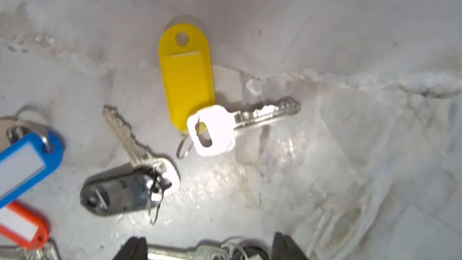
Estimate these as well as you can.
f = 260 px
Input: How wide is the yellow tag, so I know how far to open the claw?
Output: 0.02 meters.
Input: The yellow tag length?
Output: 0.04 meters.
